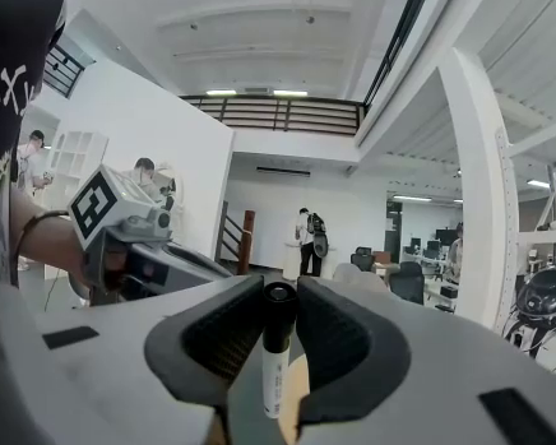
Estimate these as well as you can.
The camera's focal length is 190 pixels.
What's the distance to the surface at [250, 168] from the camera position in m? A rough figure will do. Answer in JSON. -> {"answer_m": 4.5}
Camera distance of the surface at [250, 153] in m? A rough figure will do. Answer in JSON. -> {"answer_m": 3.5}
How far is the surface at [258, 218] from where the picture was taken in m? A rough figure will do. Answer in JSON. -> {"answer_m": 4.5}
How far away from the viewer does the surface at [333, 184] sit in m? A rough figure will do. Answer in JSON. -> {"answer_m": 4.3}
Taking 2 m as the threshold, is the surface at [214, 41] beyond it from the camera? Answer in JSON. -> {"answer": true}
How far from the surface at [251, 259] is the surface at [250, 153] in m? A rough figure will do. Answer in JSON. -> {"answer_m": 2.4}
